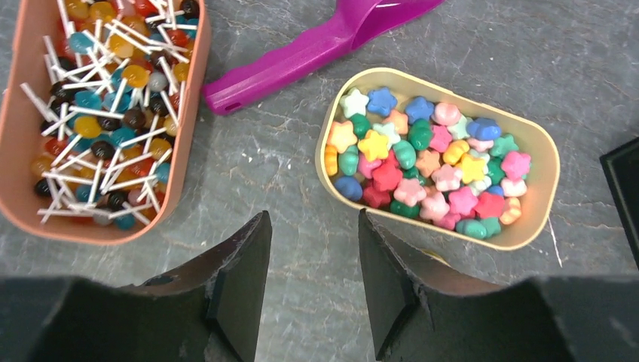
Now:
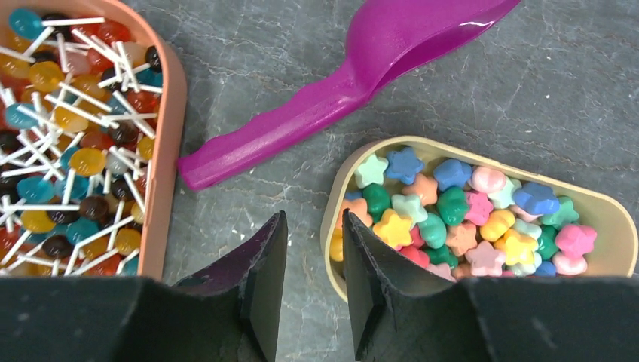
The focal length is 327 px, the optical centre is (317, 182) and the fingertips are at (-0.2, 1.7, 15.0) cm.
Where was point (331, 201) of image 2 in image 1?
[322, 130]
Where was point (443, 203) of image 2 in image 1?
[413, 132]
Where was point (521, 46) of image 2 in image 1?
[470, 19]
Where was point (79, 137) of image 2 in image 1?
[126, 62]
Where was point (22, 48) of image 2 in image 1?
out of view
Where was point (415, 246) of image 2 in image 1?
[392, 164]
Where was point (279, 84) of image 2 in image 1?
[283, 37]
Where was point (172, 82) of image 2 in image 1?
[204, 22]
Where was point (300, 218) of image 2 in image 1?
[298, 146]
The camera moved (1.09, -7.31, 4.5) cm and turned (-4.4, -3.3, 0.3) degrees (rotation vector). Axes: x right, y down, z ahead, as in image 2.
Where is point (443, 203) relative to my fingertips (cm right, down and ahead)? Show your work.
Match in image 1: (413, 132)
Lens distortion: small
With the camera's turn undone = (413, 132) rotated by (4.4, 3.3, -0.3) degrees = (435, 104)
Parallax in y = 104 − 203 = -99 px
Pixels from centre = 104 − 182 = -78 px
Depth = (focal length × move down − pixels from centre × move ahead) ÷ parallax = (327 × (-7.31) − (-78) × 4.5) ÷ (-99) = (-2390.37 − (-351)) ÷ (-99) = -2039.37 ÷ (-99) = 20.6 cm
Right of the camera = (x − centre x) × depth ÷ focal length = (443 − 317) × 20.6 ÷ 327 = 7.9 cm
Down from the camera = (y − centre y) × depth ÷ focal length = (203 − 182) × 20.6 ÷ 327 = 1.3 cm
From the fingertips = (right, down, depth) − fingertips = (7.9, 1.3, 20.6) − (-0.2, 1.7, 15.0) = (8.1, -0.4, 5.6) cm
If I closed now, would that point be between the fingertips? no
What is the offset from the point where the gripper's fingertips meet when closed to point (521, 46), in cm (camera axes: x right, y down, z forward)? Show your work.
Match in image 1: (470, 19)
Lens distortion: small
With the camera's turn undone = (470, 19) rotated by (4.4, 3.3, -0.3) degrees = (500, -20)
Parallax in y = -20 − 46 = -66 px
Pixels from centre = -20 − 182 = -202 px
Depth = (focal length × move down − pixels from centre × move ahead) ÷ parallax = (327 × (-7.31) − (-202) × 4.5) ÷ (-66) = (-2390.37 − (-909)) ÷ (-66) = -1481.37 ÷ (-66) = 22.4 cm
Right of the camera ≈ 14.2 cm
Down from the camera ≈ -9.4 cm
From the fingertips = (right, down, depth) − fingertips = (14.2, -9.4, 22.4) − (-0.2, 1.7, 15.0) = (14.4, -11.1, 7.4) cm
If I closed now, would that point be between the fingertips? no
